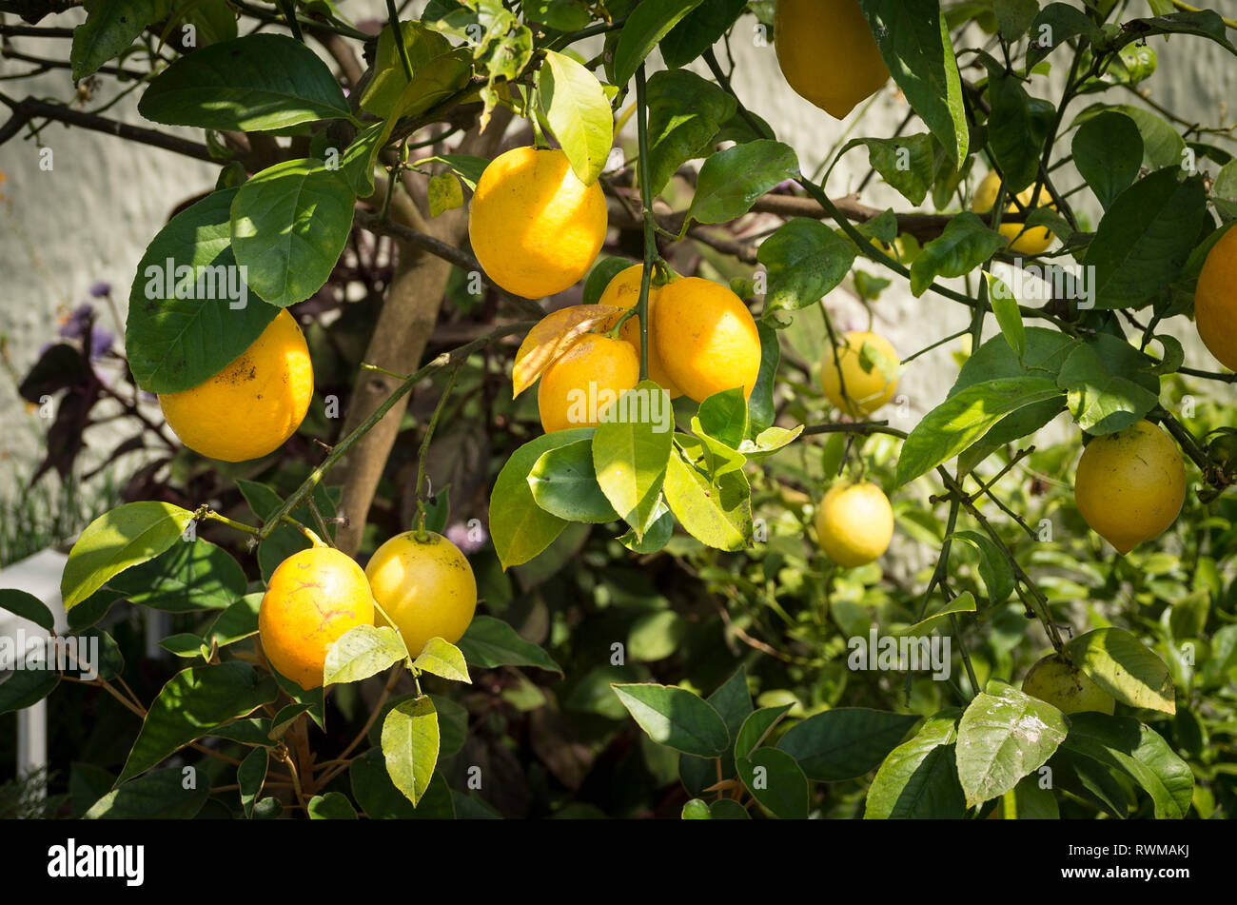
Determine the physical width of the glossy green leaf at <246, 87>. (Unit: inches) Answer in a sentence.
A gripper closing on the glossy green leaf at <246, 87> needs an opening of about 1.6 in.

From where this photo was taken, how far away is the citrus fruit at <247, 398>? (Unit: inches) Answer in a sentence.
Seen from the camera, the citrus fruit at <247, 398> lies at a depth of 23.1 in.

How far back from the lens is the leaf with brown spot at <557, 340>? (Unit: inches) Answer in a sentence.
From the lens, the leaf with brown spot at <557, 340> is about 21.8 in away.

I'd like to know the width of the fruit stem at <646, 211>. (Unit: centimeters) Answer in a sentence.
The breadth of the fruit stem at <646, 211> is about 0.4 cm.

